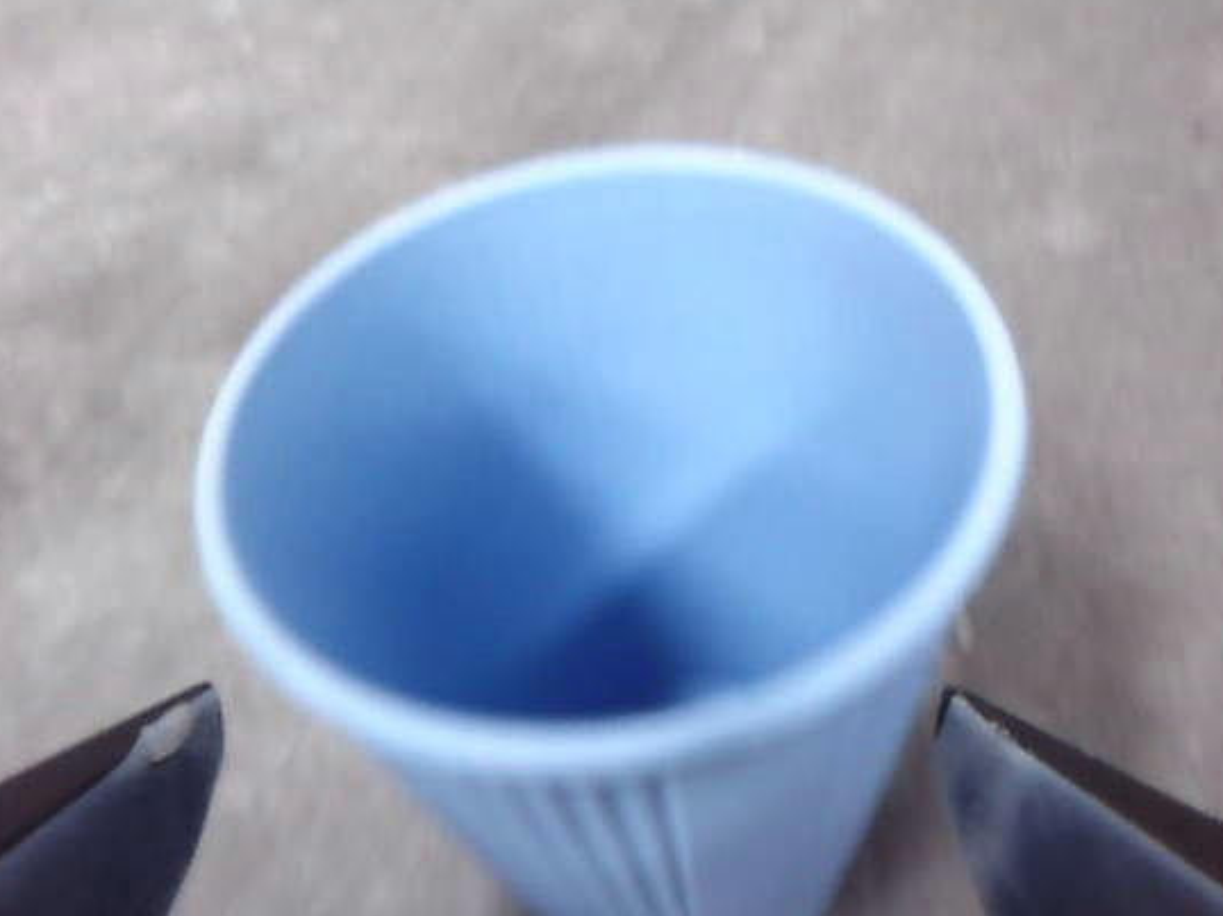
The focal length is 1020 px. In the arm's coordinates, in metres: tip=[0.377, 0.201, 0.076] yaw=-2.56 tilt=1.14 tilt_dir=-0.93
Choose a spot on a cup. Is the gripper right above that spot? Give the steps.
Cup: at (614, 539)
Where the gripper would land: (622, 901)
Gap right in the image ≈ 0.004 m
Gap up in the image ≈ 0.034 m
Image right, in the arm's axes = (cos(yaw), sin(yaw)) = (cos(-2.56), sin(-2.56)) = (-0.836, -0.549)
Image up, in the arm's axes = (-sin(yaw), cos(yaw)) = (0.549, -0.836)
Move = gap right × image right + gap up × image up = 0.004 × (-0.836, -0.549) + 0.034 × (0.549, -0.836) = (0.015, -0.031) m
New position = tip + move = (0.377, 0.201) + (0.015, -0.031) = (0.392, 0.170) m
Distance to move = √(0.015² + (-0.031)²) = 0.034 m
Lined up (within 0.02 m)? 0.034 ≥ 0.02, so no
